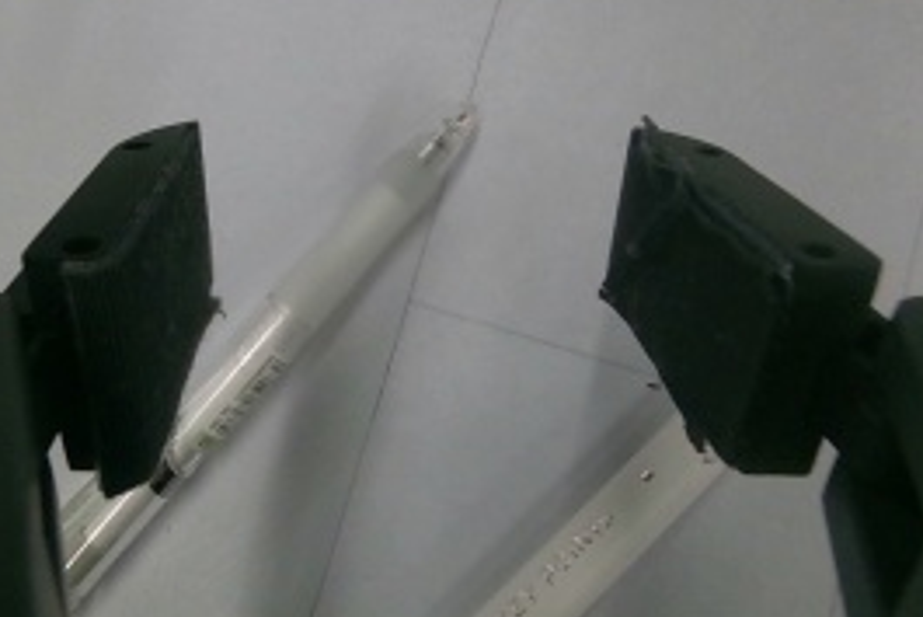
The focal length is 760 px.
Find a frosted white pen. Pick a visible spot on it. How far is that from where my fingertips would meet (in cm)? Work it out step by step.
Where the fingertips would meet: at (395, 221), depth ≈ 10.8 cm
Frosted white pen: at (102, 524), depth ≈ 15.3 cm
Ahead = object depth - fingertip depth = 15.3 - 10.8 = 4.5 cm
Right of the fingertips ≈ -5.7 cm
Down from the fingertips ≈ 5.9 cm
Total distance = √(ahead² + right² + down²) = √(4.5² + (-5.7)² + 5.9²) = 9.4 cm
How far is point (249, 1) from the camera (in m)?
0.164
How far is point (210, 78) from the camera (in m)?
0.163
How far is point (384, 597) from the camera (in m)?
0.148
